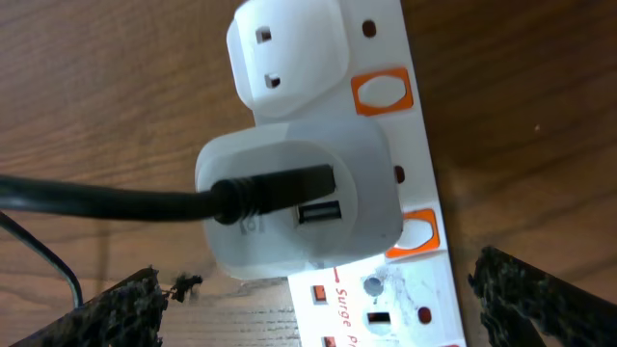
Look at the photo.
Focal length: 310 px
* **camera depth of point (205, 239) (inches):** 6.9
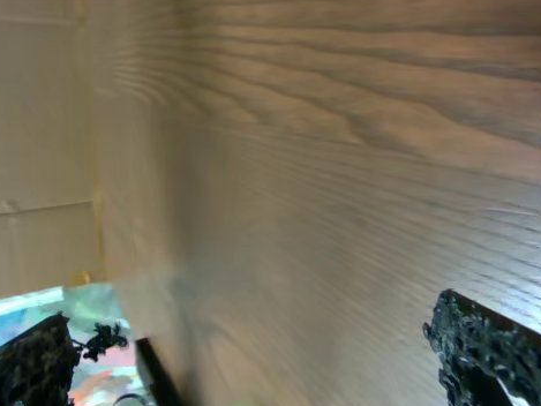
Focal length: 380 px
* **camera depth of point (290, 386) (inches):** 9.9
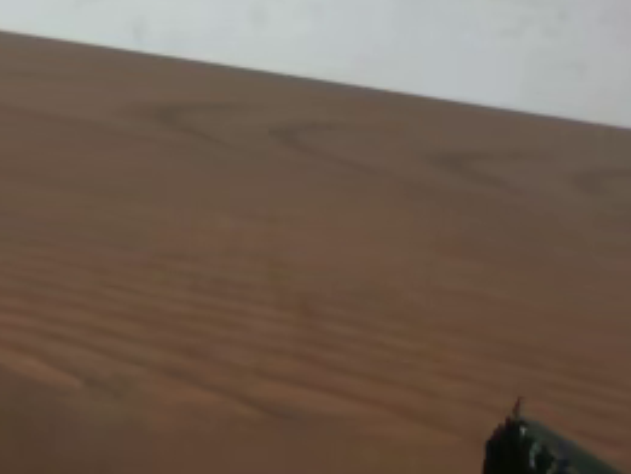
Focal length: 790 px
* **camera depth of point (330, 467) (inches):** 12.5
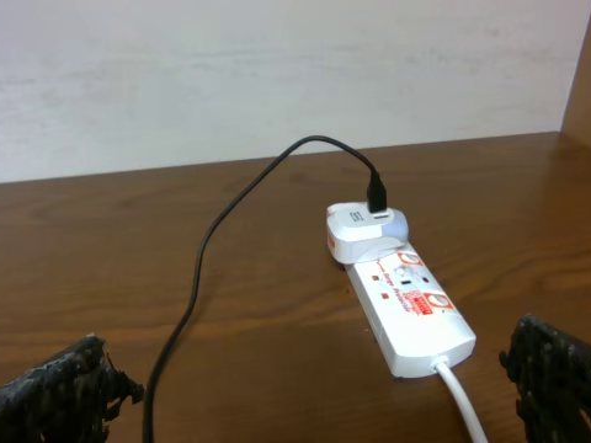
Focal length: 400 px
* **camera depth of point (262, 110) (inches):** 23.1
